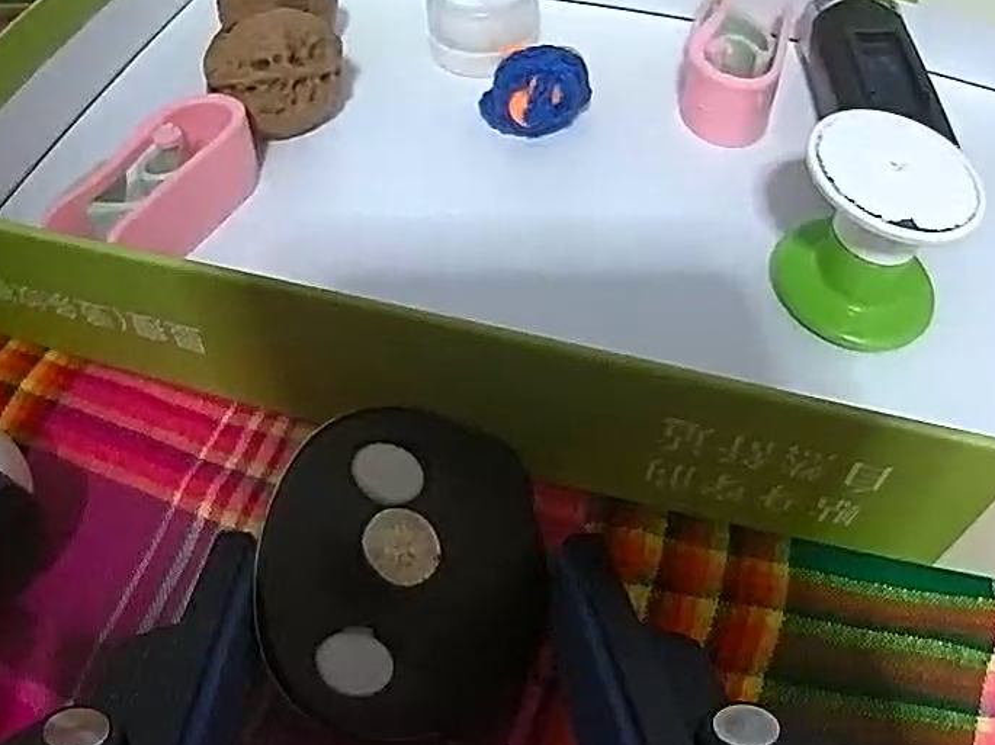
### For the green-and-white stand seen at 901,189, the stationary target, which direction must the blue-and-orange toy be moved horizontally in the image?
Right.

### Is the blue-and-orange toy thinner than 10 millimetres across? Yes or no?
No.

